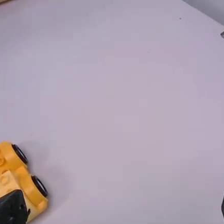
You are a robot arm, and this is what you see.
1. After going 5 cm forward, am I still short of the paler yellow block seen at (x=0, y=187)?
yes
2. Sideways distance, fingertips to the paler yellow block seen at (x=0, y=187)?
It comes to 11.9 cm to the left.
